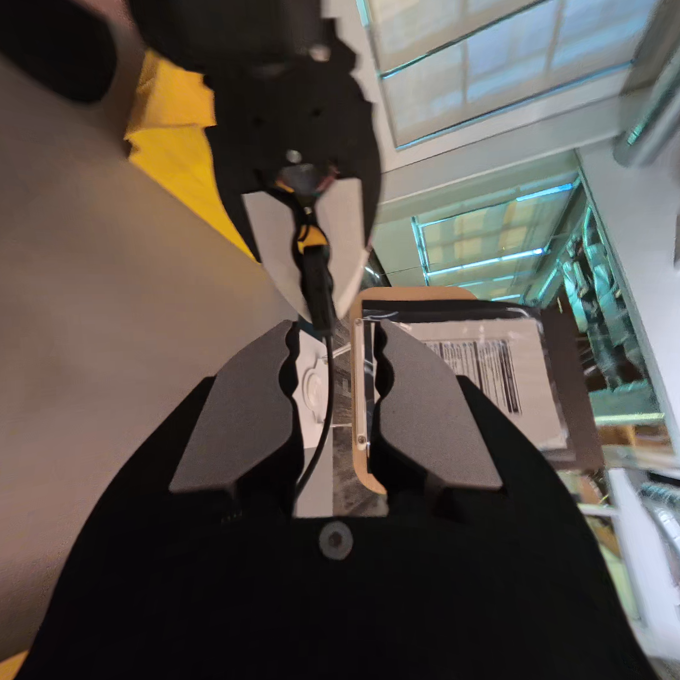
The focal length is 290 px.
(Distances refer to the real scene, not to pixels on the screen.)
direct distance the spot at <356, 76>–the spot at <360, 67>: 0.07 meters.
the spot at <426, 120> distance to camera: 2.89 meters.
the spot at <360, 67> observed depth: 2.40 meters.
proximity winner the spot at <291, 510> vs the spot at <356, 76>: The spot at <291, 510>.
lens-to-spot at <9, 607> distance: 0.18 meters.
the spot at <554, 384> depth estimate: 0.46 meters.
